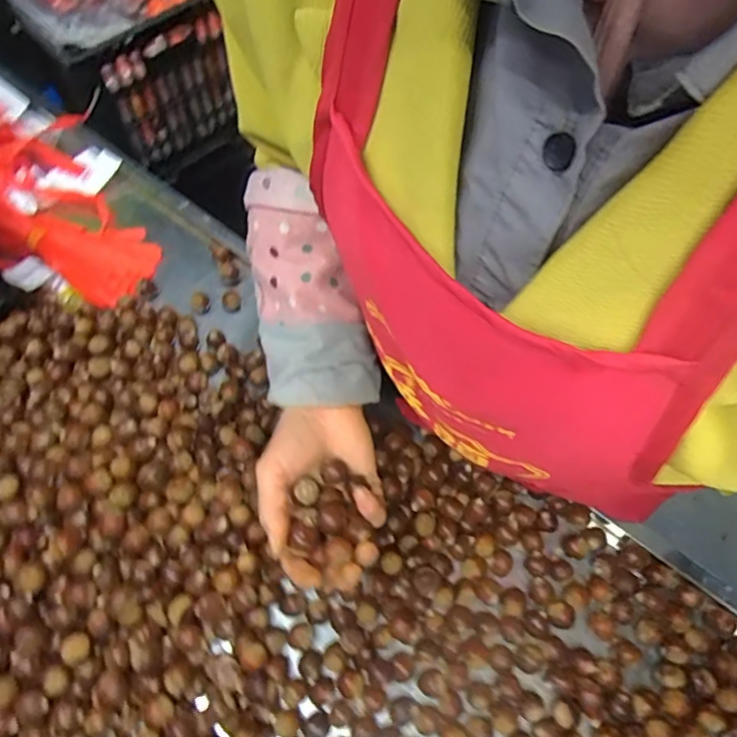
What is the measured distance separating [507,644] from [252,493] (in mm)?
256

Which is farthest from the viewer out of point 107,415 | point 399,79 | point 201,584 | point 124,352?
point 124,352

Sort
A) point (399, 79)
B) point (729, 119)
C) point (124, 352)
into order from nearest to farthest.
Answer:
point (729, 119) → point (399, 79) → point (124, 352)

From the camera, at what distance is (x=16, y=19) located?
0.875m

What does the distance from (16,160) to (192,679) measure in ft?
2.176

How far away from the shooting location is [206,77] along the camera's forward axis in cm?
100.8

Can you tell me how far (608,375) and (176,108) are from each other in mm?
1018

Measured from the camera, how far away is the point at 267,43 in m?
0.262

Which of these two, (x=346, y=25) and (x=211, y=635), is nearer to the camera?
(x=346, y=25)

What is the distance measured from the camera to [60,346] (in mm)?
551

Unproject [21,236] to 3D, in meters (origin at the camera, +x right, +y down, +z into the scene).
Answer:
(-0.421, -0.160, 0.683)

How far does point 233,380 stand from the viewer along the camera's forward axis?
57.7 cm

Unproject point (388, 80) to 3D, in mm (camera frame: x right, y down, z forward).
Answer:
(8, -111, 218)

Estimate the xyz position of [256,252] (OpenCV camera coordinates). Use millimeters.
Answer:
(-90, -93, 452)

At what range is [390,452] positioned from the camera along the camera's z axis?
53.8cm

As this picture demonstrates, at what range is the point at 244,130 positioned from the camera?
40.6cm

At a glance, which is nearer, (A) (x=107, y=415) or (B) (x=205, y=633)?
(B) (x=205, y=633)

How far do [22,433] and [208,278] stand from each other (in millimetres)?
256

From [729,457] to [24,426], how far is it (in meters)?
0.521

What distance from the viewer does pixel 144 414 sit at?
0.521 metres

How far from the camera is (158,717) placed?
1.390 feet

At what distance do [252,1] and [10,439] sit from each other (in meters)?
0.405

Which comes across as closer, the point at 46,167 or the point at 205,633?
the point at 205,633
